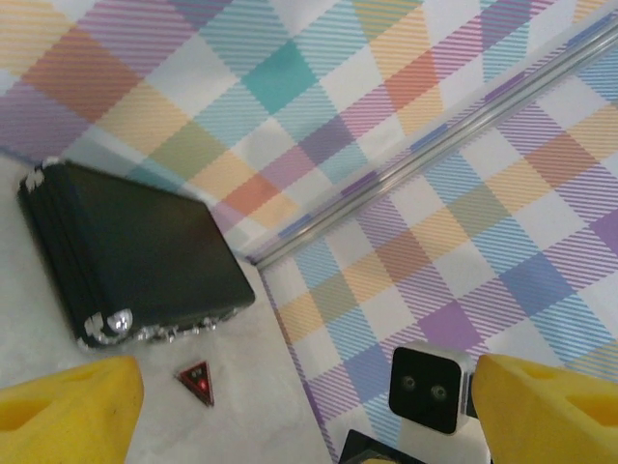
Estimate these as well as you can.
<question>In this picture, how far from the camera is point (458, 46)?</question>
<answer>It's about 62.6 cm away.</answer>
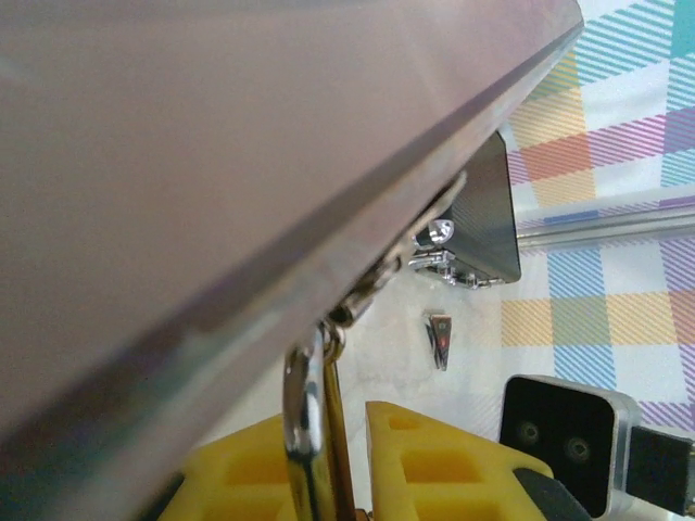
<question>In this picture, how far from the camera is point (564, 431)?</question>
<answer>It's about 15.9 cm away.</answer>
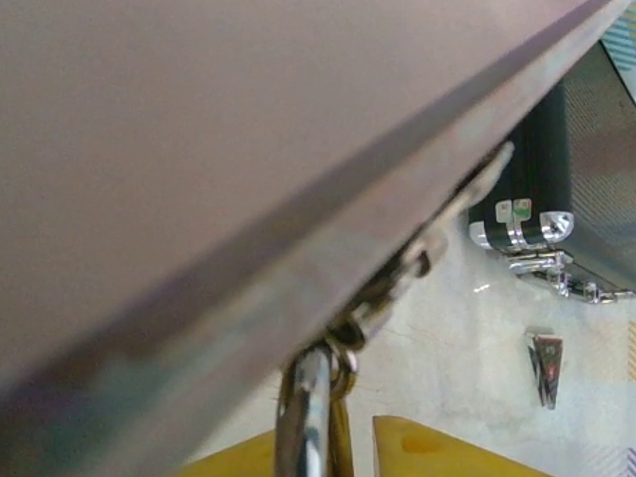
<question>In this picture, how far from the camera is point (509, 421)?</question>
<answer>It's about 38.6 cm away.</answer>
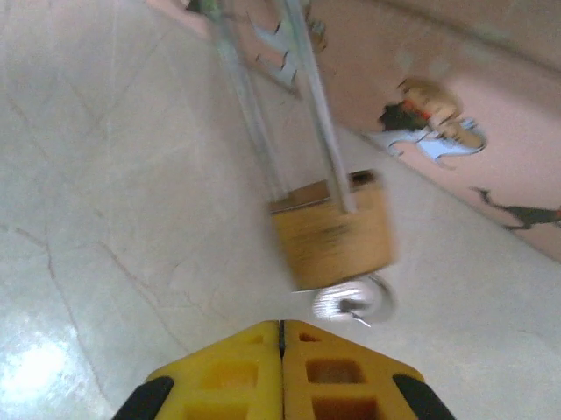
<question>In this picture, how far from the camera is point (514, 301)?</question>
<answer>It's about 11.0 cm away.</answer>
